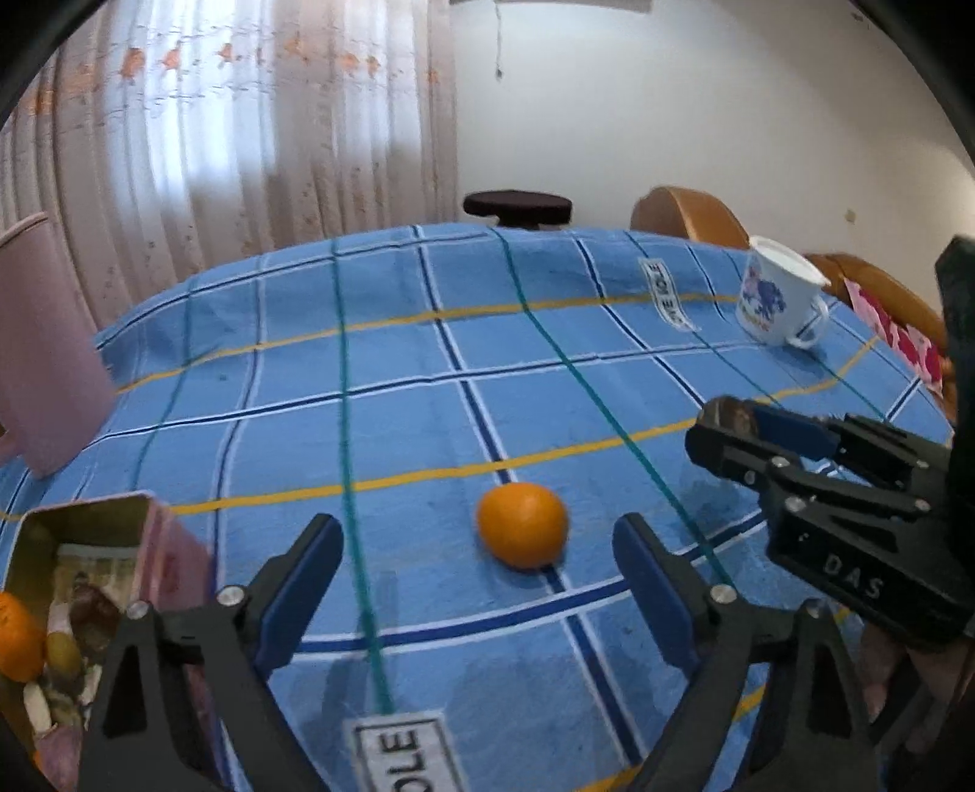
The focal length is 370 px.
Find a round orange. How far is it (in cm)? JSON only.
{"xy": [523, 533], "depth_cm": 13.5}
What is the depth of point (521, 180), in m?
2.041
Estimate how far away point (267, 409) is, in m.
0.221
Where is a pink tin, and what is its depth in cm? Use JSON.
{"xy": [177, 549], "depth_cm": 11.4}
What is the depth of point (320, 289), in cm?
29.0
